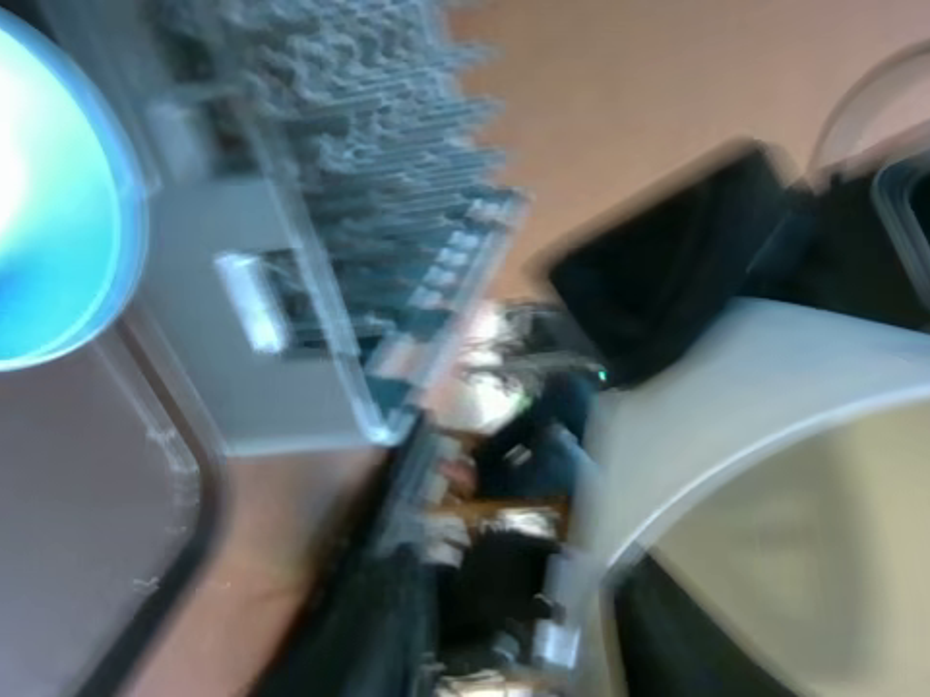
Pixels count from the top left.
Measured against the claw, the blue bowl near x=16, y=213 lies left.
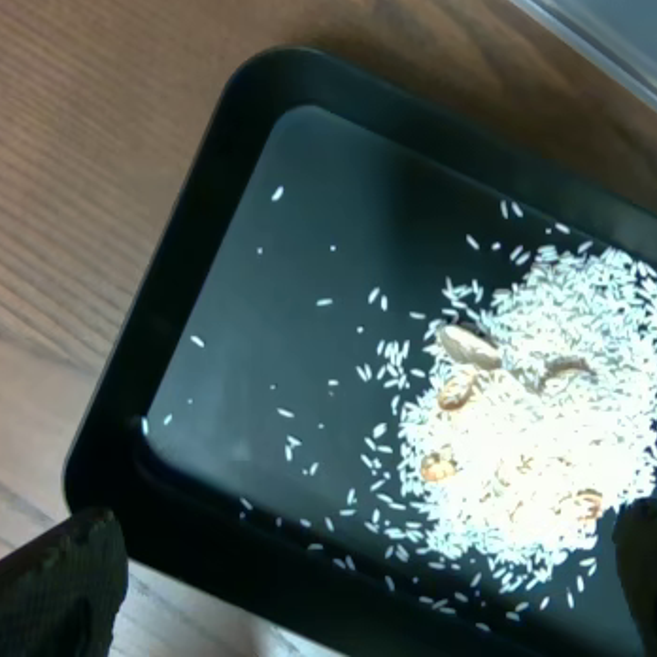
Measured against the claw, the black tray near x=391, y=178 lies right.
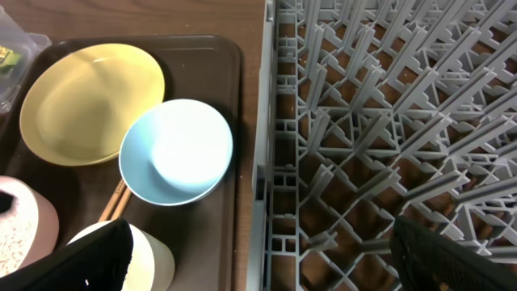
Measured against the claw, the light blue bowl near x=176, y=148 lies left.
